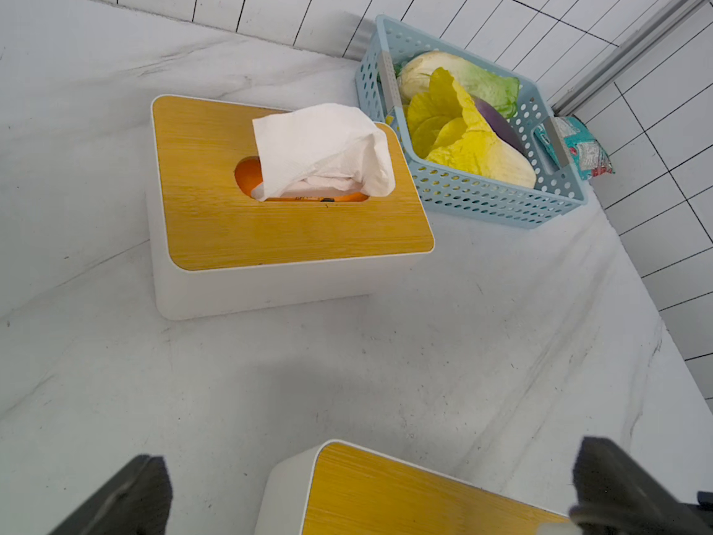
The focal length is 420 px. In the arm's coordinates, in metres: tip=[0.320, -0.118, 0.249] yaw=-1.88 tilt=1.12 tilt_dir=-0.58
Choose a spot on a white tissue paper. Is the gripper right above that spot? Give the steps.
White tissue paper: at (320, 146)
Where the gripper would land: (174, 506)
Gap right in the image ≈ 0.028 m
Gap up in the image ≈ 0.180 m
Image right, in the arm's axes = (cos(yaw), sin(yaw)) = (cos(-1.88), sin(-1.88)) = (-0.304, -0.953)
Image up, in the arm's axes = (-sin(yaw), cos(yaw)) = (0.953, -0.304)
Move = gap right * image right + gap up * image up = 0.028 * (-0.304, -0.953) + 0.180 * (0.953, -0.304) = (0.163, -0.081) m
Goal = tip + move = (0.320, -0.118) + (0.163, -0.081) = (0.483, -0.199) m
Length of the move = sqrt(0.163^2 + (-0.081)^2) = 0.182 m
Lined up (within 0.02 m)? 0.182 >= 0.02, so no
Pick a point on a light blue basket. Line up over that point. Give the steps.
Light blue basket: at (460, 193)
Where the gripper would land: (174, 506)
Gap right in the image ≈ 0.242 m
Gap up in the image ≈ 0.287 m
Image right, in the arm's axes = (cos(yaw), sin(yaw)) = (cos(-1.88), sin(-1.88)) = (-0.304, -0.953)
Image up, in the arm's axes = (-sin(yaw), cos(yaw)) = (0.953, -0.304)
Move = gap right * image right + gap up * image up = 0.242 * (-0.304, -0.953) + 0.287 * (0.953, -0.304) = (0.200, -0.318) m
Goal = tip + move = (0.320, -0.118) + (0.200, -0.318) = (0.520, -0.436) m
Length of the move = sqrt(0.200^2 + (-0.318)^2) = 0.376 m
Lined up before moving (within 0.02 m)? 0.376 >= 0.02, so no
